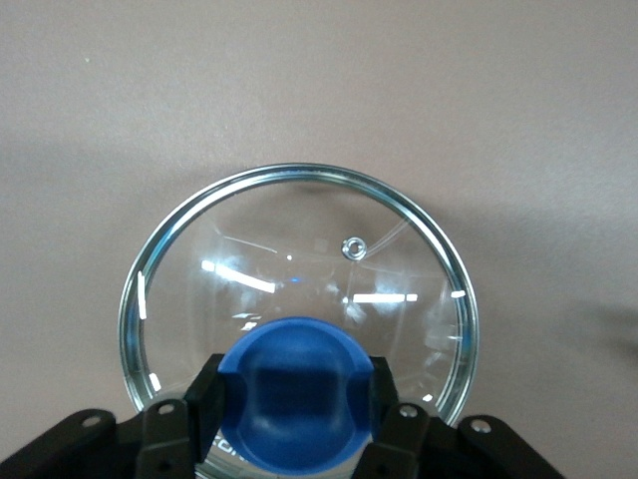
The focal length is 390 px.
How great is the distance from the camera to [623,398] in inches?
9.69

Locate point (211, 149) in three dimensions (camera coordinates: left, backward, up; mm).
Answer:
(66, -231, 57)

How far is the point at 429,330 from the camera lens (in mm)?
205

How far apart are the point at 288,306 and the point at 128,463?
0.113 meters

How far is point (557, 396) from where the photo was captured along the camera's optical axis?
0.247m

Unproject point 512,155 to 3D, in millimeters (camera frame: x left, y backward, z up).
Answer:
(-113, -228, 53)

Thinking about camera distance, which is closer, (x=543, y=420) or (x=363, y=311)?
(x=363, y=311)

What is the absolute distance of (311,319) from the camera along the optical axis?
0.449 feet

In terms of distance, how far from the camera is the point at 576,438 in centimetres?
25.0

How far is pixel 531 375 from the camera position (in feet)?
0.805

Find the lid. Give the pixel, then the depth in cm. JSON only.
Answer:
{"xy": [299, 300], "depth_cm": 20.8}

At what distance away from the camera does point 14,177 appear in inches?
9.27

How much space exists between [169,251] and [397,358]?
0.135m

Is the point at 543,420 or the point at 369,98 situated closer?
the point at 369,98

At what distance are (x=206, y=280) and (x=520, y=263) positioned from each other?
0.187 m

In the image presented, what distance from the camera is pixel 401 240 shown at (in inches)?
8.01

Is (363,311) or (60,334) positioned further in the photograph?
(60,334)

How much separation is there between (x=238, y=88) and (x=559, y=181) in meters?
0.199
